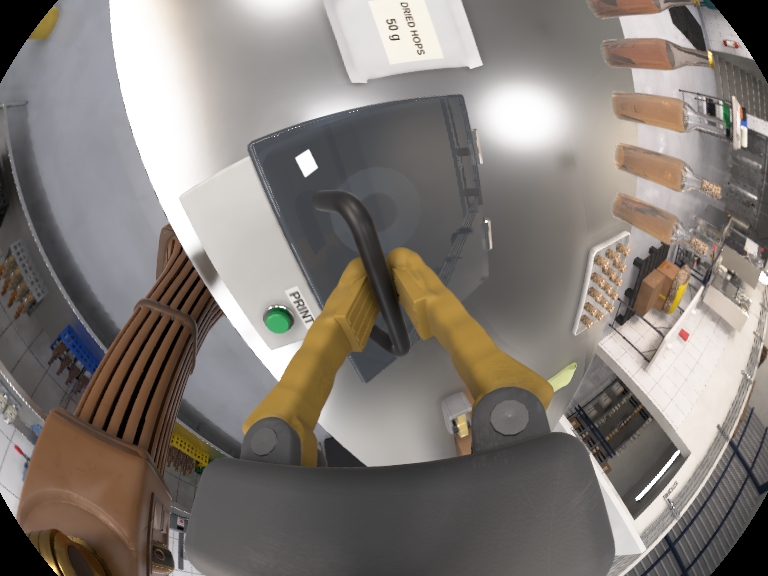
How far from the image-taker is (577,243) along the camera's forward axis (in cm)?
42.2

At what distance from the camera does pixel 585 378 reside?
10.862ft

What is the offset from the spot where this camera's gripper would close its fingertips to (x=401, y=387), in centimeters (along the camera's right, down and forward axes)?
(3.4, 20.4, 36.1)

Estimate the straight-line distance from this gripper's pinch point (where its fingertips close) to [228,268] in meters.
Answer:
0.140

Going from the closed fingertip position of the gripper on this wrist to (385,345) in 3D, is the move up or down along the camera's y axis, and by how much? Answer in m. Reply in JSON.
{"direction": "down", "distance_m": 0.040}

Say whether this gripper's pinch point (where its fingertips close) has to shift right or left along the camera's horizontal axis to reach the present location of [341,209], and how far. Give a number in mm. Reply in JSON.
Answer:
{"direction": "left", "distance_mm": 18}

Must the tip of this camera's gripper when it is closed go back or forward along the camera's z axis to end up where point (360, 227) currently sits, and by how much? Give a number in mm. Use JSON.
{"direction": "back", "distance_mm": 38}

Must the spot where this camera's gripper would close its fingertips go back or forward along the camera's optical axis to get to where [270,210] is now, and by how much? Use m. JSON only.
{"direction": "forward", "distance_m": 0.041}

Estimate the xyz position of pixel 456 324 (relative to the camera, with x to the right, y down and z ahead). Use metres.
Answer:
(0.024, 0.012, 0.082)

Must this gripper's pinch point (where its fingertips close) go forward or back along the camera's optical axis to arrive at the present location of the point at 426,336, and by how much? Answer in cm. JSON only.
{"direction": "back", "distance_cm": 3.0}

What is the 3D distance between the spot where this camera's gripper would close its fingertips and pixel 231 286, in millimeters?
145

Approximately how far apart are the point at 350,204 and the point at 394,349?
0.266 feet

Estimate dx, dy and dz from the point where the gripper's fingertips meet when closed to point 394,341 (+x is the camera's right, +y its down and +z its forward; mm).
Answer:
(4, 34, -2)

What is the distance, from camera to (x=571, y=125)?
29.2cm

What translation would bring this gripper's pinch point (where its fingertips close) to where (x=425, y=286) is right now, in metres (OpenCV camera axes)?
(0.015, 0.006, -0.034)

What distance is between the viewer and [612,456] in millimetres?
3140

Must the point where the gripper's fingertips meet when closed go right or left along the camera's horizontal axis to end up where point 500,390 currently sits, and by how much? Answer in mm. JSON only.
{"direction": "right", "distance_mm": 27}

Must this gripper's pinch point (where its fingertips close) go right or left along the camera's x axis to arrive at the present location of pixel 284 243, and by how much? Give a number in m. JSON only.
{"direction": "left", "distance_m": 0.078}
